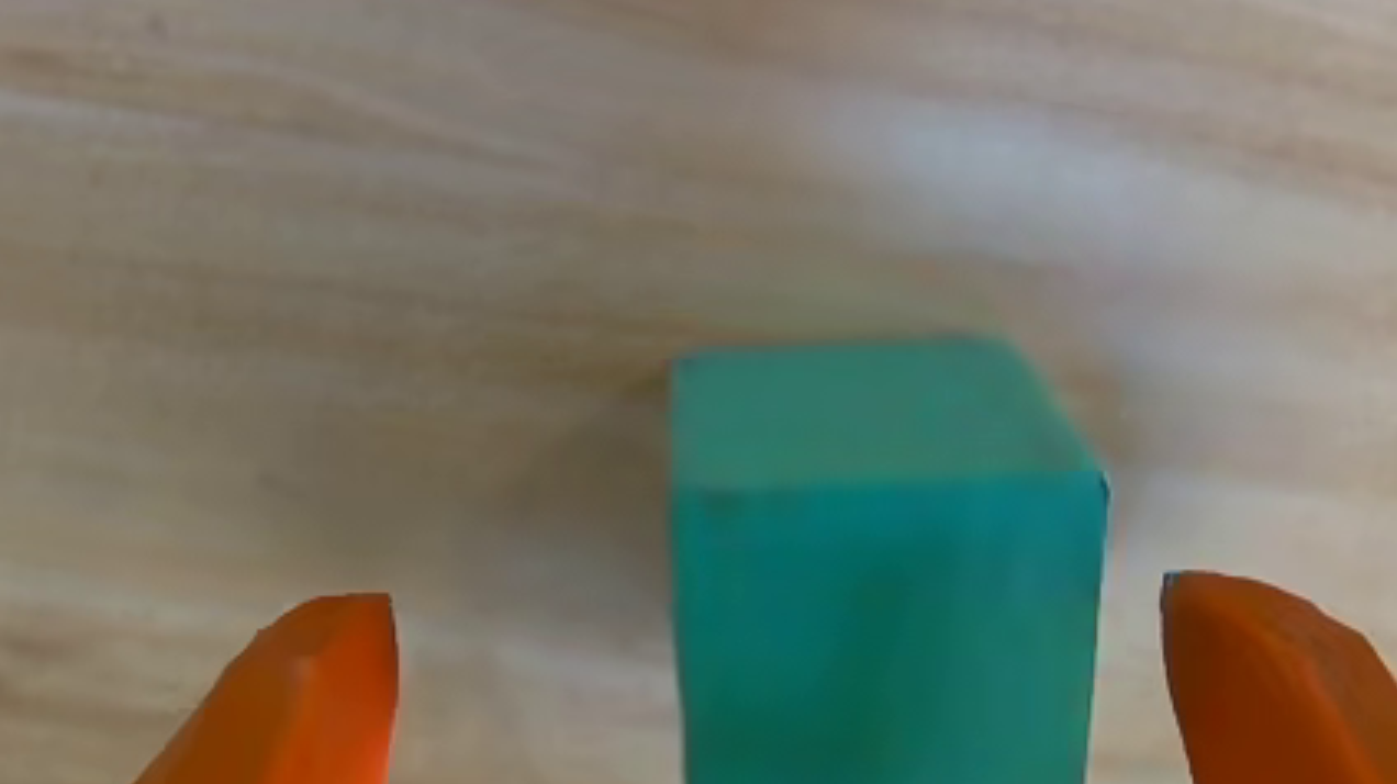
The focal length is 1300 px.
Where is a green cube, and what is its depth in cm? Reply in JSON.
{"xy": [884, 581], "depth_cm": 11.9}
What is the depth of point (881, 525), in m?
0.12
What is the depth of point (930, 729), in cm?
12.6
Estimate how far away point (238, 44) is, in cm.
13.6
